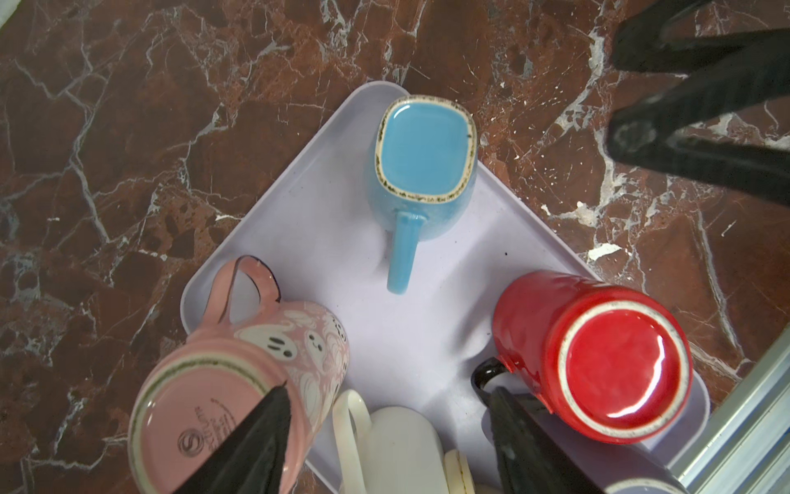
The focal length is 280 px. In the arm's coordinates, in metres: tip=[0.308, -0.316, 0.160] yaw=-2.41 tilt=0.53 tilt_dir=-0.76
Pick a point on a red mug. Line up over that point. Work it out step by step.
Red mug: at (615, 363)
Spot straight below the gripper: (398, 320)
Offset right in the picture ~ 0.123 m
Offset up in the picture ~ -0.007 m
Picture right, in the arm's axes = (cos(yaw), sin(yaw)) = (cos(-2.41), sin(-2.41)) = (-0.744, -0.668)
Picture up, in the arm's axes = (-sin(yaw), cos(yaw)) = (0.668, -0.744)
Move = offset right * picture right + offset up * picture up = 0.123 * (-0.744, -0.668) + (-0.007) * (0.668, -0.744) = (-0.096, -0.077) m
Goal = tip + move = (0.308, -0.316) + (-0.096, -0.077) = (0.212, -0.393) m
Distance to move = sqrt((-0.096)**2 + (-0.077)**2) = 0.123 m
Lined up already (within 0.02 m)? 0.123 >= 0.02, so no
